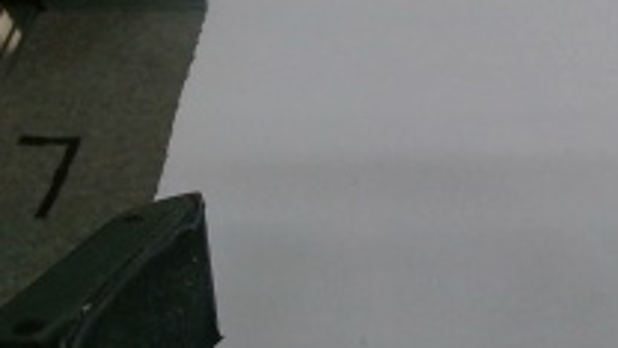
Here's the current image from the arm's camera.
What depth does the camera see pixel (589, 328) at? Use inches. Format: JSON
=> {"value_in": 5.5}
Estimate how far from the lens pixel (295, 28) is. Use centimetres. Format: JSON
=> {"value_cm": 22.4}
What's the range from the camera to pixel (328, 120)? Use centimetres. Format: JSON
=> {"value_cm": 19.5}
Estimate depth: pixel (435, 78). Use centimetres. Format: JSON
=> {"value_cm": 20.1}
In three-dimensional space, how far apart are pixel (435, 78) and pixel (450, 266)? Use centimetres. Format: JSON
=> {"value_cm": 6.9}
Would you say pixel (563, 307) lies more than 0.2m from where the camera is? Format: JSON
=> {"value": false}
